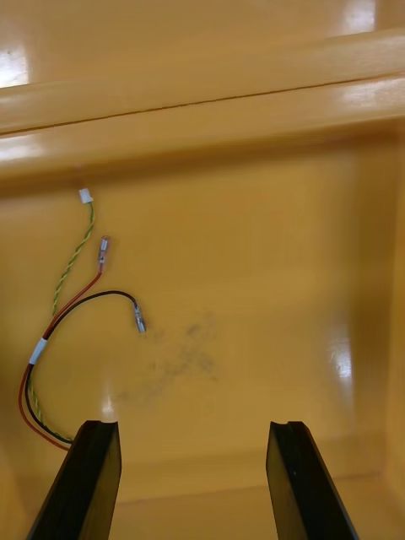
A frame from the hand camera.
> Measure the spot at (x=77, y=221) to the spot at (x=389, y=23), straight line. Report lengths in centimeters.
Roughly 20.3cm.
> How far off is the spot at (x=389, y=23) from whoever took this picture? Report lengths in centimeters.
Approximately 17.3cm.
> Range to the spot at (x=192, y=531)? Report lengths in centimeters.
It's roughly 25.8cm from the lens.
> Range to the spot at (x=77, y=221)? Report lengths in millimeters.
It's 202mm away.
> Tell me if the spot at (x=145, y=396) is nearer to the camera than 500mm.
yes
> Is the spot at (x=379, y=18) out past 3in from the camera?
yes
